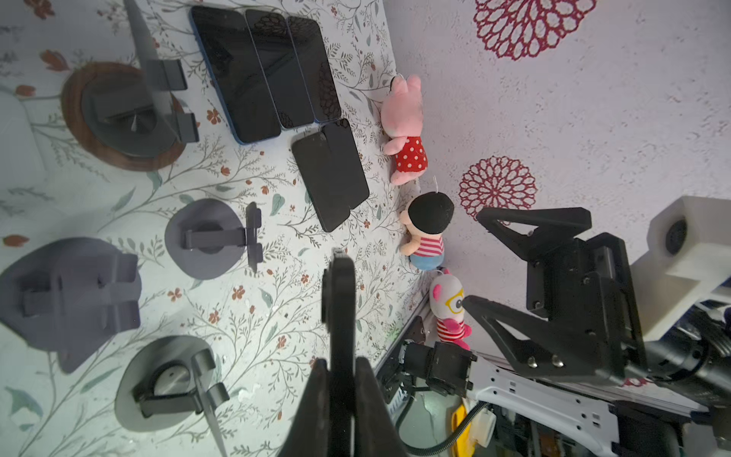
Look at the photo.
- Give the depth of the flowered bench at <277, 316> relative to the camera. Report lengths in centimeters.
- That's 35.6cm.
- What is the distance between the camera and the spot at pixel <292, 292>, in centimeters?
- Roughly 37.8cm.
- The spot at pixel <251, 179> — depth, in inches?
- It's roughly 13.3in from the lens.
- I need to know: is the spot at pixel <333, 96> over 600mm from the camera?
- no
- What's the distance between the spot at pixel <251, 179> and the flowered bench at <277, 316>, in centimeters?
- Roughly 17.8cm in a straight line.
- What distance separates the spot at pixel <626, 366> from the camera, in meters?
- That's 0.159m.
